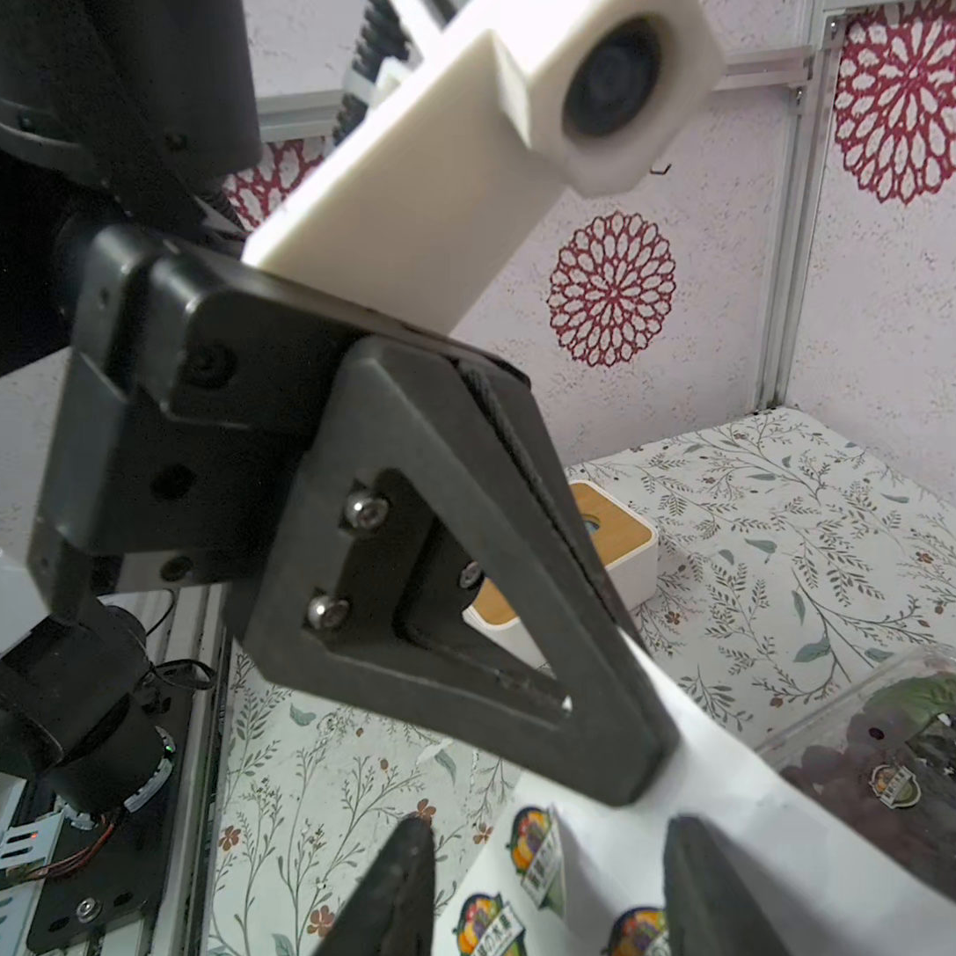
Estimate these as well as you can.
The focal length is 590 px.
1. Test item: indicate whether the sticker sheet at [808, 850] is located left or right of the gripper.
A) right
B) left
A
